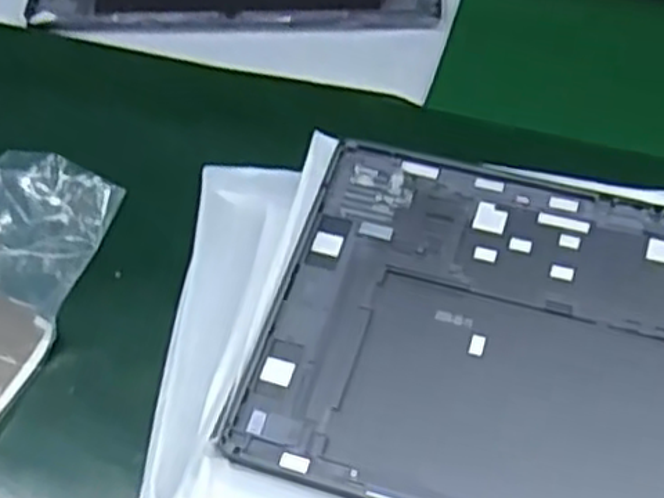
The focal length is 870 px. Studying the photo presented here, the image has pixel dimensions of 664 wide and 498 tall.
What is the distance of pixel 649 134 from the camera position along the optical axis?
0.486 meters

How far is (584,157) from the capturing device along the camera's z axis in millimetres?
483

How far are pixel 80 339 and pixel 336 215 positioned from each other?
0.138 meters

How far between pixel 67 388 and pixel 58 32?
23.5 centimetres

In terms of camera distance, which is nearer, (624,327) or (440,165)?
(624,327)

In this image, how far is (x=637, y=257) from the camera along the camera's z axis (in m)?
0.391

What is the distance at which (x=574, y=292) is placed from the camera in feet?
1.262

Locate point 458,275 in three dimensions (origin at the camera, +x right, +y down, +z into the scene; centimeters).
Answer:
(5.7, 1.3, 39.2)

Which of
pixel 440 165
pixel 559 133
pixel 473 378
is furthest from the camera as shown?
pixel 559 133

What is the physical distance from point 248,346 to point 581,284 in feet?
0.492

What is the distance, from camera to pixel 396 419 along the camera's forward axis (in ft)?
1.185

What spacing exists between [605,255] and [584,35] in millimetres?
192

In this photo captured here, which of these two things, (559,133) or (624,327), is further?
(559,133)

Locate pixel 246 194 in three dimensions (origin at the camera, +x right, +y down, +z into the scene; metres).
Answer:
(-0.044, -0.027, 0.453)

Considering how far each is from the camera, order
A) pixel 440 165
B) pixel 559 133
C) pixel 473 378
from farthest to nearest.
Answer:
pixel 559 133, pixel 440 165, pixel 473 378

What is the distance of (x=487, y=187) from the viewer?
416 millimetres

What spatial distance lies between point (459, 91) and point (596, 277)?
164 mm

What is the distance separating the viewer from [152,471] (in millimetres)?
380

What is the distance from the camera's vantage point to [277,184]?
1.509ft

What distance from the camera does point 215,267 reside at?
426mm

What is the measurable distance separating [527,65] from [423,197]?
0.149 meters

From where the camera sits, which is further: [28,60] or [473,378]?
[28,60]

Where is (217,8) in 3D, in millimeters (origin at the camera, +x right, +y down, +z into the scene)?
(-70, -147, 551)
